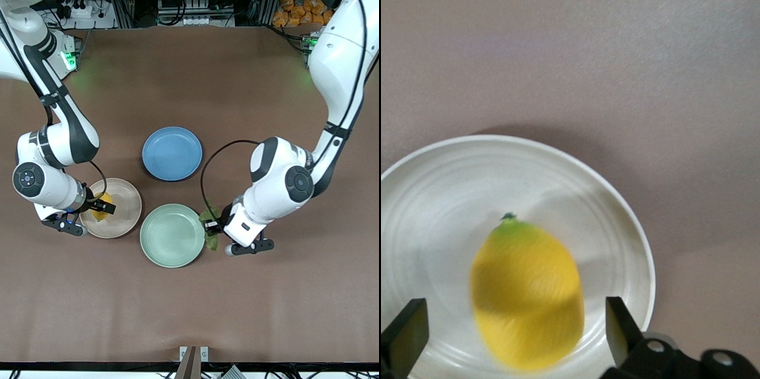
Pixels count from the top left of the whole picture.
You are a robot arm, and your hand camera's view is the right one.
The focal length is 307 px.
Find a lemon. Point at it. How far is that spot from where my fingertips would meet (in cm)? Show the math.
Where the fingertips would meet: at (517, 302), depth ≈ 16.4 cm
Lemon: at (528, 294), depth ≈ 15.2 cm
Ahead = object depth − fingertip depth = 15.2 − 16.4 = -1.2 cm
Right of the fingertips ≈ 0.6 cm
Down from the fingertips ≈ -0.8 cm
Distance = √(ahead² + right² + down²) = √((-1.2)² + 0.6² + (-0.8)²) = 1.6 cm
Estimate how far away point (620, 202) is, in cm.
17.4
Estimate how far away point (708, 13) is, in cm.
16.3
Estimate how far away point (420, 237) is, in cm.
21.0
